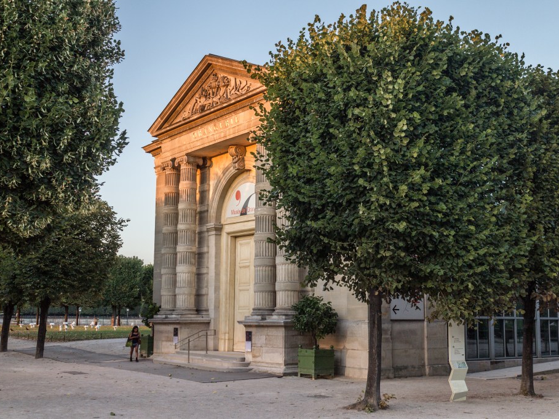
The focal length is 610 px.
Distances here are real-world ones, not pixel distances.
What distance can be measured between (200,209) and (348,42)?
1459cm

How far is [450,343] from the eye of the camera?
14123mm

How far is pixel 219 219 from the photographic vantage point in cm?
2645

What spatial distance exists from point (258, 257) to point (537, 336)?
12.3 m

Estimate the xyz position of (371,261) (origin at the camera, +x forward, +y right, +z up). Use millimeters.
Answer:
(12653, 1914, -1078)

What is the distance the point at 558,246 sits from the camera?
47.3 ft

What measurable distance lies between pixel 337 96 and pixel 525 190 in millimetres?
5002

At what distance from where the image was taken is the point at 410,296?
14355 millimetres

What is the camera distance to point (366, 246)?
12.3 meters

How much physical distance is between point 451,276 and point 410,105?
3.65 meters

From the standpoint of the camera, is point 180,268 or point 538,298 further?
point 180,268

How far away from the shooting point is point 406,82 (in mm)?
13094

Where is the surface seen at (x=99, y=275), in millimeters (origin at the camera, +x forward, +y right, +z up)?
(27637, -8082, -2976)

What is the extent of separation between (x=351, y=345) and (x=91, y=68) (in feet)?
37.8

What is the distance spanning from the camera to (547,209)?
14533mm

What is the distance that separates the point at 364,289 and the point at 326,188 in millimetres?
2394

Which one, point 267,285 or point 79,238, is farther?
point 79,238

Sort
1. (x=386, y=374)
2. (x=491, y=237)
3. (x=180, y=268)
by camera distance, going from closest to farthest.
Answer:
(x=491, y=237) < (x=386, y=374) < (x=180, y=268)

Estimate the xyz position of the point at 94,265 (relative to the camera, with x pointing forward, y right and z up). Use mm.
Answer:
(26950, -8123, -2470)

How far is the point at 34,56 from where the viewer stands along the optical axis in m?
12.3

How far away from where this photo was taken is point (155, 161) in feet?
97.6

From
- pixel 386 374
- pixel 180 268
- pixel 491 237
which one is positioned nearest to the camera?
pixel 491 237
